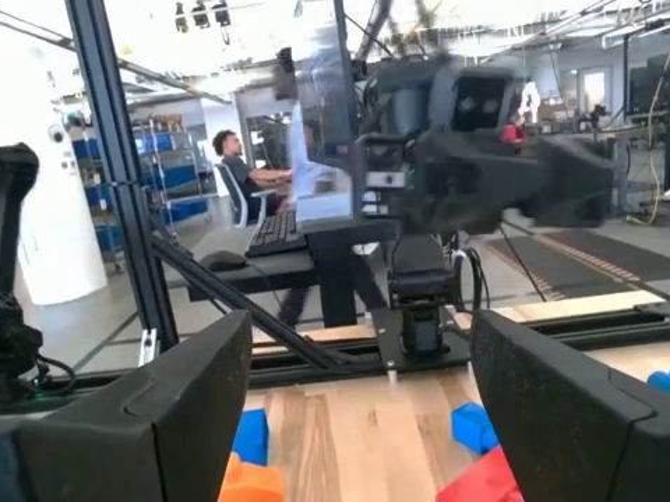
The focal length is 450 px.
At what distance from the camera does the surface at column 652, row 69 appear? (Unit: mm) 4072 millimeters
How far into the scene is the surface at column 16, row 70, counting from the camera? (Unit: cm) 334.4 centimeters
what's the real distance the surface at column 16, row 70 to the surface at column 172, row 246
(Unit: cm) 381.1 centimeters
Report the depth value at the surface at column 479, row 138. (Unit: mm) 326 millimeters
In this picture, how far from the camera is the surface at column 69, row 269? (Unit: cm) 374.7 centimeters
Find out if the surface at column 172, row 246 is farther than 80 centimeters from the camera no
